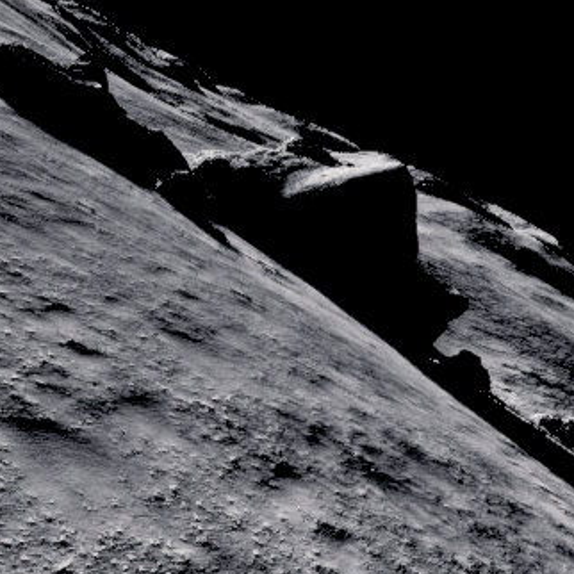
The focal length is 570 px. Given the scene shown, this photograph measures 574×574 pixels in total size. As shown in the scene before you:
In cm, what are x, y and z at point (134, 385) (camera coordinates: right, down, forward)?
(-216, 138, 779)

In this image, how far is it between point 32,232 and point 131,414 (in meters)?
5.00

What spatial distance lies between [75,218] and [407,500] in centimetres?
855

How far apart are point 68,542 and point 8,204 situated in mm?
7943

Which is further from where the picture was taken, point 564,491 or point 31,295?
point 564,491

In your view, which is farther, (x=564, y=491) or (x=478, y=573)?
(x=564, y=491)

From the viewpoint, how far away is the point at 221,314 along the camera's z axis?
11.9 m

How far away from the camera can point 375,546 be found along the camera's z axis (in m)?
7.83

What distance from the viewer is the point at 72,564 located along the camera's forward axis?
15.9 feet

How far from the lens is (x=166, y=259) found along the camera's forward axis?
1316 centimetres

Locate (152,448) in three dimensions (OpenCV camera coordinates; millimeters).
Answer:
(-1669, 1962, 6835)

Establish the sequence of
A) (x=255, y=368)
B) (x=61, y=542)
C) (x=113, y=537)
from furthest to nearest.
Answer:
(x=255, y=368), (x=113, y=537), (x=61, y=542)

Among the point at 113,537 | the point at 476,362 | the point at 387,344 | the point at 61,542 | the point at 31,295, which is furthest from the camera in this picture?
the point at 476,362

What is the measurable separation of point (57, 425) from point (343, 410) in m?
6.15

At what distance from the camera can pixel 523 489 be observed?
1348cm

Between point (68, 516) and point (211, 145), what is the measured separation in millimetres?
68870

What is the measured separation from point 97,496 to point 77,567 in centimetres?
89

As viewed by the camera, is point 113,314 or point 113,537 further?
point 113,314

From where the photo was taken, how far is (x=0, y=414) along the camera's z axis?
19.1 ft

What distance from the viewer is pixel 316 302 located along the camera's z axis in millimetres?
18839

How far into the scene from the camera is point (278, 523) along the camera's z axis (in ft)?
23.1

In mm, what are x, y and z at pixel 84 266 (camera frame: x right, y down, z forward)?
(-3839, -386, 10258)

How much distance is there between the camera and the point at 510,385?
48.6 m
